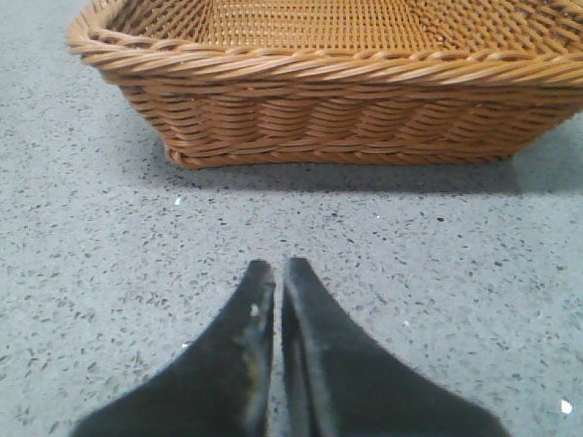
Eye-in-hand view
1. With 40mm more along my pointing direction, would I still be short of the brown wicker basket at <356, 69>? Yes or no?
Yes.
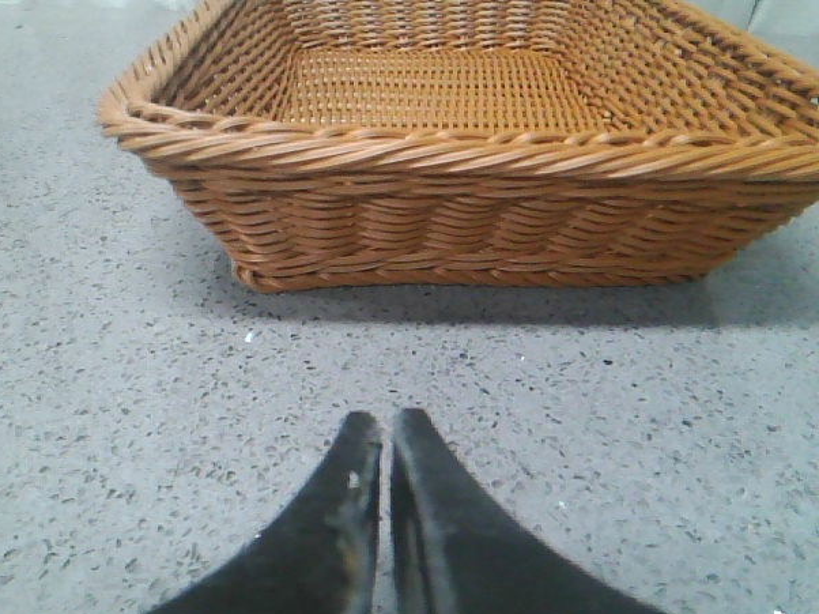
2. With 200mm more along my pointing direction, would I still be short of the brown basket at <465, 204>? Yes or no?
No.
